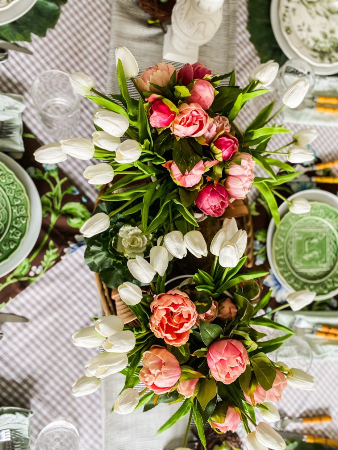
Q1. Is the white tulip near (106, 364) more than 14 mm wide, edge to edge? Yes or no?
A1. yes

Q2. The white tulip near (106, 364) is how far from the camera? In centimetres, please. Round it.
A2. around 83 cm

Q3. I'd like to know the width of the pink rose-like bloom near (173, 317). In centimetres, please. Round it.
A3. around 8 cm

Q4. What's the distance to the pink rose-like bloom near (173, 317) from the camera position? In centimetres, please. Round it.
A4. around 84 cm

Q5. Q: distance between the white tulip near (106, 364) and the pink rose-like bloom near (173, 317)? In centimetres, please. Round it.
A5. around 11 cm

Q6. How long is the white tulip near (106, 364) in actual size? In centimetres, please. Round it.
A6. around 6 cm

